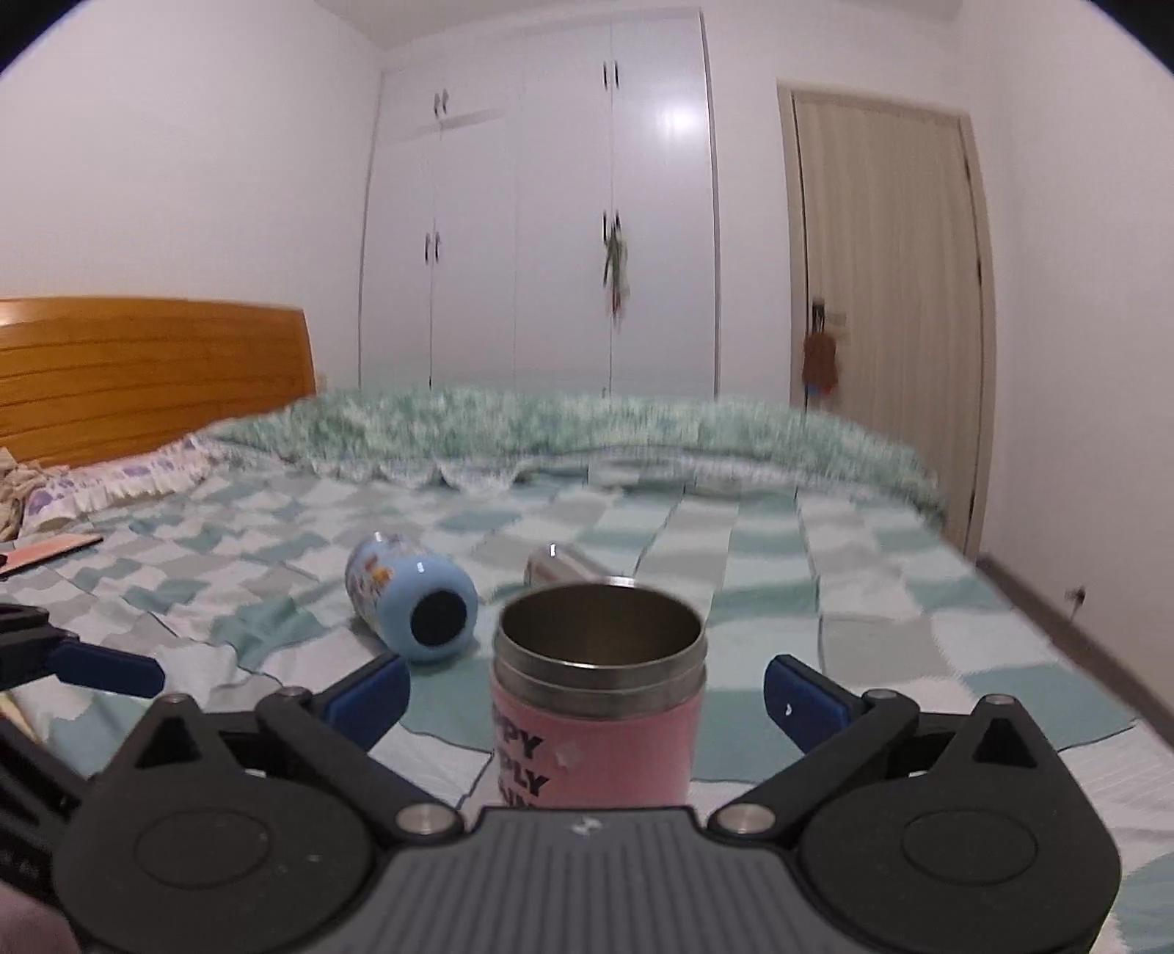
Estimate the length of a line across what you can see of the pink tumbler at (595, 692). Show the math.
True size ≈ 7.2 cm
Opposite edges: (491, 690), (701, 695)
Apparent size = sqrt((701 - 491)^2 + (695 - 690)^2) = 210 px
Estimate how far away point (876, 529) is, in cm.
67.3
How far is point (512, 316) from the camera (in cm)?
220.6
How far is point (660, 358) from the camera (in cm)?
210.5
